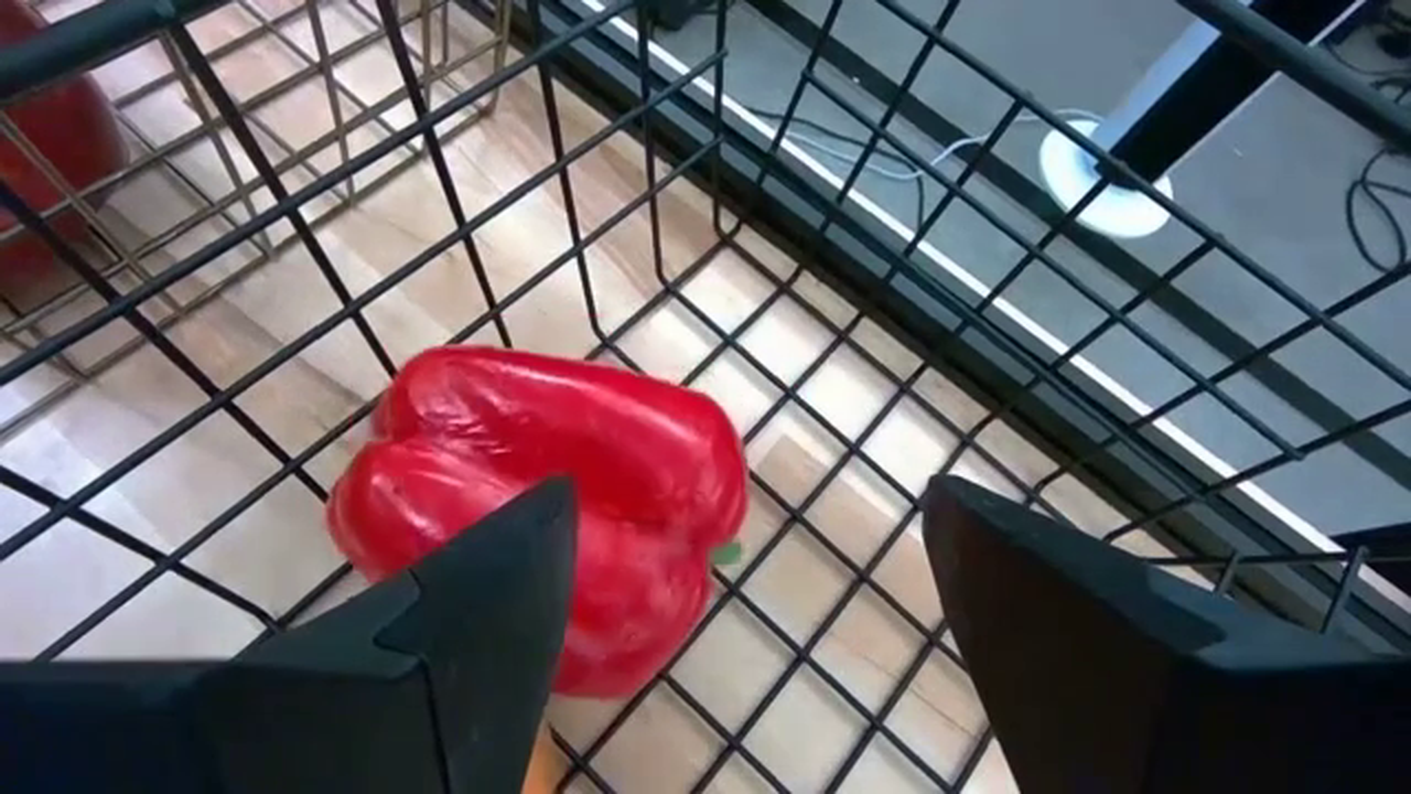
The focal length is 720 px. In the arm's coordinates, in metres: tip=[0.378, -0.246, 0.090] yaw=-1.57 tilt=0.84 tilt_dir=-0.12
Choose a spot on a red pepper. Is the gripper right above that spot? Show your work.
Red pepper: at (629, 475)
Going straight down, the gripper lands at: (726, 577)
Error right in the image ≈ -0.021 m
Error up in the image ≈ 0.014 m
Image right, in the arm's axes = (cos(yaw), sin(yaw)) = (cos(-1.57), sin(-1.57)) = (0.001, -1.000)
Image up, in the arm's axes = (-sin(yaw), cos(yaw)) = (1.000, 0.001)
Move = error right × image right + error up × image up = -0.021 × (0.001, -1.000) + 0.014 × (1.000, 0.001) = (0.014, 0.021) m
New position = tip + move = (0.378, -0.246) + (0.014, 0.021) = (0.392, -0.225) m
Distance to move = √(0.014² + 0.021²) = 0.025 m
Lined up (within 0.02 m)? 0.025 ≥ 0.02, so no
